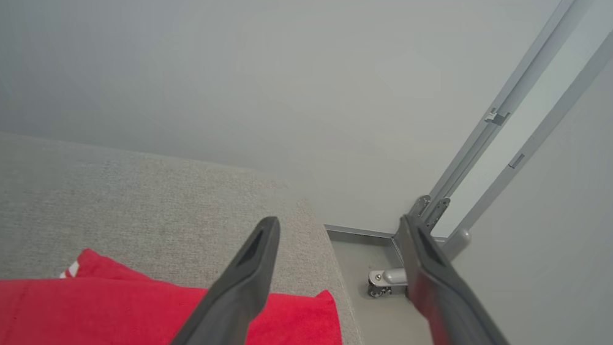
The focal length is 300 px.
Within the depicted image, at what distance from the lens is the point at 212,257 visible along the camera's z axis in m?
0.276

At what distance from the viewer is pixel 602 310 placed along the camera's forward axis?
1.363 feet

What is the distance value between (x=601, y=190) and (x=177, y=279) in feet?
2.012

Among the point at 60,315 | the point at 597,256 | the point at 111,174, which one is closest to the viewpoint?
the point at 60,315

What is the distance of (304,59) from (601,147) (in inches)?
20.97

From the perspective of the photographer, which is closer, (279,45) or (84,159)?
(84,159)

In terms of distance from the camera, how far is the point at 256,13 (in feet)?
1.655

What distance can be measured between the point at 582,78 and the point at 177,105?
0.755 metres

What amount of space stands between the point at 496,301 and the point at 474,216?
19.0 cm

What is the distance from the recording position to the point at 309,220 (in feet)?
1.255

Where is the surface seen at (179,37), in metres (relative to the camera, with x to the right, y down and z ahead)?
(-0.207, -0.222, 0.511)

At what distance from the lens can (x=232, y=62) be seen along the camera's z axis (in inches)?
21.53

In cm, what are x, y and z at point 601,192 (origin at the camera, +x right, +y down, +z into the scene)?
(47.9, 3.3, 43.8)

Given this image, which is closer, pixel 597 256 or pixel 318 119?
pixel 597 256

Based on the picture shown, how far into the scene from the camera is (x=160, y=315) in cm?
19.4

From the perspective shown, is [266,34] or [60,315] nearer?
[60,315]

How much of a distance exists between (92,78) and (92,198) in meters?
0.340

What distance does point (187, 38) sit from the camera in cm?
51.4

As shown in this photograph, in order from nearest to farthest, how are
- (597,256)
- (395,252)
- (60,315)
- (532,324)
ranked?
(60,315)
(597,256)
(532,324)
(395,252)

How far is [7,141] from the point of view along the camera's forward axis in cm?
33.6

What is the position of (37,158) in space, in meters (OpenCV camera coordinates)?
(-0.274, -0.014, 0.323)

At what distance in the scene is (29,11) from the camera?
0.461 meters

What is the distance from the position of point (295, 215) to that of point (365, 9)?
384 mm
